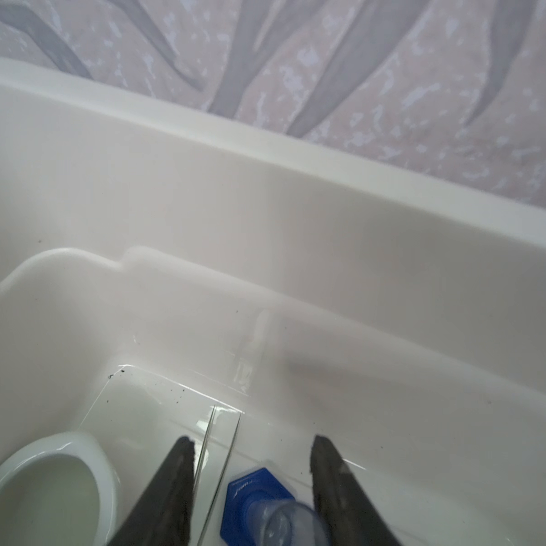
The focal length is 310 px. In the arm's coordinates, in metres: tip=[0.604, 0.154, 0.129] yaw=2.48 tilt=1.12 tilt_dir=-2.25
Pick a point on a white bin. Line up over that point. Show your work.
White bin: at (67, 230)
Where the gripper would land: (239, 486)
Gap right in the picture ≈ -0.077 m
Gap up in the picture ≈ 0.077 m
Picture right, in the arm's axes = (cos(yaw), sin(yaw)) = (cos(2.48), sin(2.48)) = (-0.789, 0.614)
Picture up, in the arm's axes = (-sin(yaw), cos(yaw)) = (-0.614, -0.789)
Move = gap right × picture right + gap up × picture up = -0.077 × (-0.789, 0.614) + 0.077 × (-0.614, -0.789) = (0.013, -0.108) m
Goal = tip + move = (0.604, 0.154) + (0.013, -0.108) = (0.617, 0.046) m
Distance to move = √(0.013² + (-0.108)²) = 0.109 m
Lined up already (within 0.02 m)? 0.109 ≥ 0.02, so no
